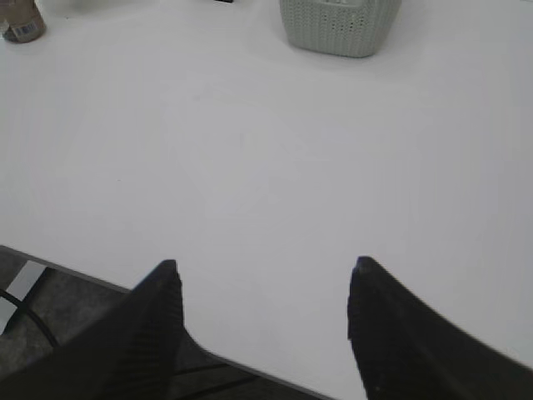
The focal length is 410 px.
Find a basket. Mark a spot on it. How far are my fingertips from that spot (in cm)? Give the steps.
Where the fingertips would meet: pixel (264, 269), depth ≈ 12.1 cm
Basket: pixel (337, 23), depth ≈ 48.1 cm
Forward = object depth − fingertip depth = 48.1 − 12.1 = 36.0 cm
Right of the fingertips ≈ 8.3 cm
Down from the fingertips ≈ -21.3 cm
Straight-line distance = √(forward² + right² + down²) = √(36.0² + 8.3² + (-21.3)²) = 42.6 cm
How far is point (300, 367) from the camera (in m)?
0.31
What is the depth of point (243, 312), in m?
0.33
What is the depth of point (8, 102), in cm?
49.1
